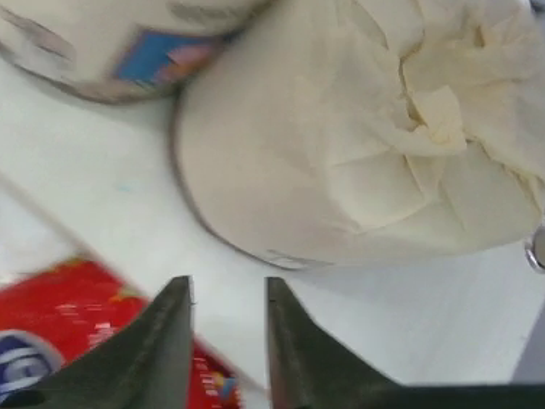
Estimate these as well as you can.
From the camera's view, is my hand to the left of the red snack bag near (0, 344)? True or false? False.
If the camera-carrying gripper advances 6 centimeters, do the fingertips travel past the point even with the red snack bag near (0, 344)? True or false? True.
